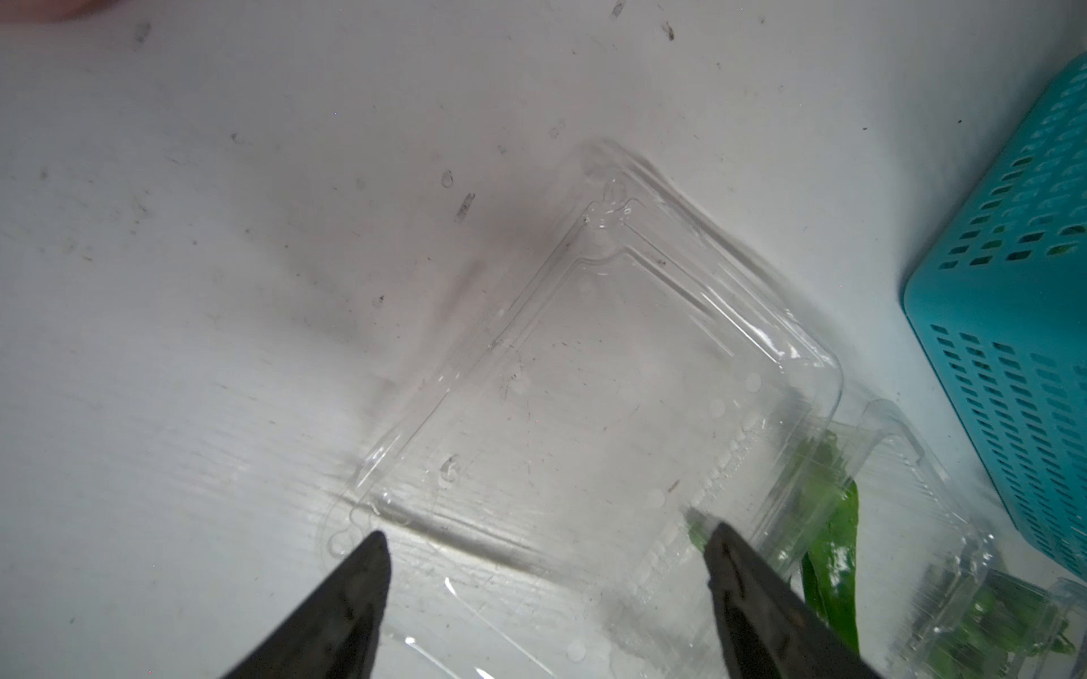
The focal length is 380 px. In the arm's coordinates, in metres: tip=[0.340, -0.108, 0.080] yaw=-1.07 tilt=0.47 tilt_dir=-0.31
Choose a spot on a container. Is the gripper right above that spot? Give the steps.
Container: pixel (632, 397)
Where the gripper would land: (487, 441)
Error right in the image ≈ 0.067 m
Error up in the image ≈ 0.010 m
Image right, in the arm's axes = (cos(yaw), sin(yaw)) = (cos(-1.07), sin(-1.07)) = (0.480, -0.877)
Image up, in the arm's axes = (-sin(yaw), cos(yaw)) = (0.877, 0.480)
Move = error right × image right + error up × image up = 0.067 × (0.480, -0.877) + 0.010 × (0.877, 0.480) = (0.041, -0.054) m
Target = tip + move = (0.340, -0.108) + (0.041, -0.054) = (0.381, -0.162) m
Distance to move = √(0.041² + (-0.054)²) = 0.068 m
Lined up (within 0.02 m)? 0.068 ≥ 0.02, so no
